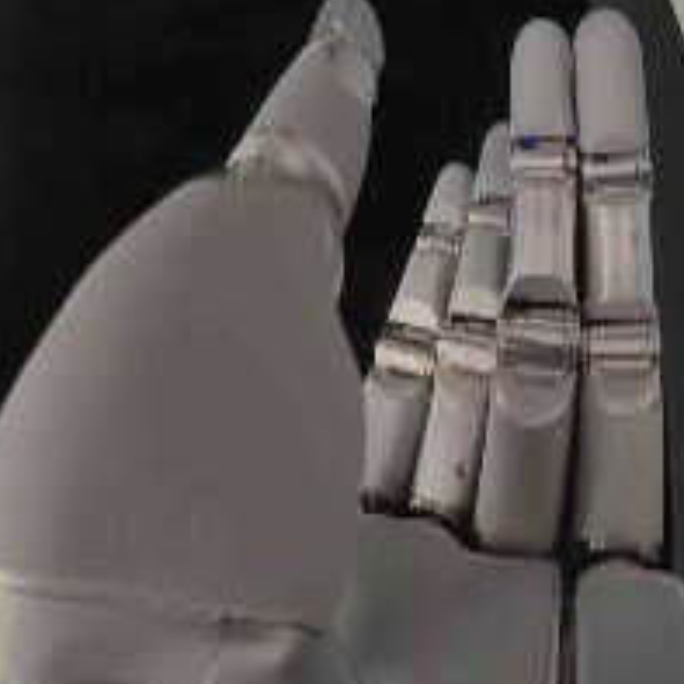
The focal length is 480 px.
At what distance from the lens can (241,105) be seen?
0.67 metres

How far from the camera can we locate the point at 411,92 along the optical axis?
61.6 cm

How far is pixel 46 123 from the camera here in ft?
2.45

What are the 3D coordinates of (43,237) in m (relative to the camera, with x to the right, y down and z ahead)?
(-0.511, -0.128, 0.696)

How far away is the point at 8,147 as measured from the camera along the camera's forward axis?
755 mm

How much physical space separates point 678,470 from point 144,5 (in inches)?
38.53

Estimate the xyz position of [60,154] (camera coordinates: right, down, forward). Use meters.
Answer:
(-0.511, -0.258, 0.725)

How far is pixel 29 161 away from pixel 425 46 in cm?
73.2

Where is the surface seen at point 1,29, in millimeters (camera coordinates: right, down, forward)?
(-836, -582, 846)

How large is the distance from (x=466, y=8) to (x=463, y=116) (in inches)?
6.38

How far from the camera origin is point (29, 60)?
0.80 m

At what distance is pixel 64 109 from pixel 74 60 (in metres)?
0.10

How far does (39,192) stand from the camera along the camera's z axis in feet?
2.35

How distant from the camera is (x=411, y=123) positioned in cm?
60.8

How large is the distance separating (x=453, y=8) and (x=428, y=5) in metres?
0.04

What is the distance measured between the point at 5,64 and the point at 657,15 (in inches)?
46.58

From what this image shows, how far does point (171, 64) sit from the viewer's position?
0.71 m

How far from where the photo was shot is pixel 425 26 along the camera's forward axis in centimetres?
63.2
